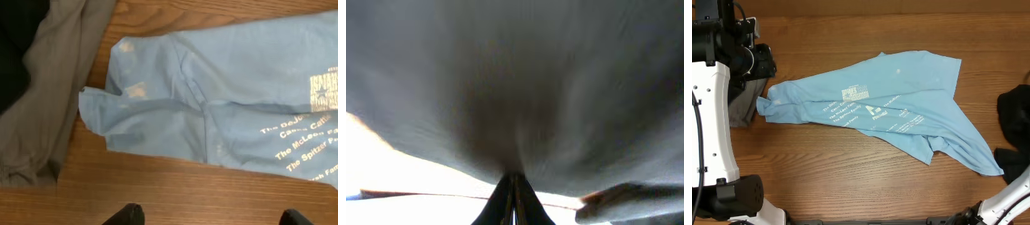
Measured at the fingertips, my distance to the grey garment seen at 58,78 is 23.6 cm.
